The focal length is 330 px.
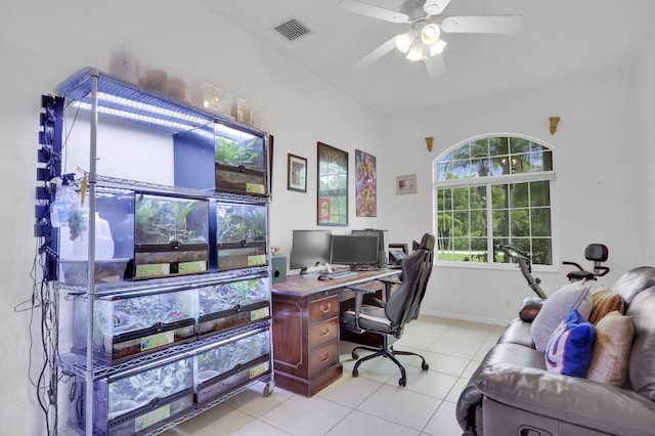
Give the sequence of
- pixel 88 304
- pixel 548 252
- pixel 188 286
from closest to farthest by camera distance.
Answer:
pixel 88 304, pixel 188 286, pixel 548 252

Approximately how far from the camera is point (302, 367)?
2557 millimetres

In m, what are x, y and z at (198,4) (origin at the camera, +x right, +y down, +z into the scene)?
(-1.04, -1.72, 2.69)

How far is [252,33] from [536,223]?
4106mm

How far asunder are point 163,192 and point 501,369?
194cm

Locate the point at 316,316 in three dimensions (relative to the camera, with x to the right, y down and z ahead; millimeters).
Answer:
(-85, 777, 2631)

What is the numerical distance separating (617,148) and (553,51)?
56.0 inches

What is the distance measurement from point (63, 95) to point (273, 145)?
1.74 meters

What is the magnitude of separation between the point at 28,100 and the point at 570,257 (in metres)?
5.26

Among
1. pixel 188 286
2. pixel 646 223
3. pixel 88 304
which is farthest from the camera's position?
pixel 646 223

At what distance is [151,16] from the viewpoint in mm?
2395

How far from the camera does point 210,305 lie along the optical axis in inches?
86.6

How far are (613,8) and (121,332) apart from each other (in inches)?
168

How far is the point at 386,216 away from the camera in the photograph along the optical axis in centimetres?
539

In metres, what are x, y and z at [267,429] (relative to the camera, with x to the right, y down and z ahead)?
(-0.37, 1.32, 2.09)

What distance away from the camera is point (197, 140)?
2.35m

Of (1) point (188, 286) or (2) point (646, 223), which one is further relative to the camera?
(2) point (646, 223)

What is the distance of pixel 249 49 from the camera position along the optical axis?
3129 millimetres

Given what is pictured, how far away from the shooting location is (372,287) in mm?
3504

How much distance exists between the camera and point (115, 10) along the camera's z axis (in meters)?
2.20

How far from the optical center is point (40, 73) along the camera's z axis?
187 centimetres

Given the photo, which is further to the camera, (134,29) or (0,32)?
(134,29)

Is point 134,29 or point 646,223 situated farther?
point 646,223
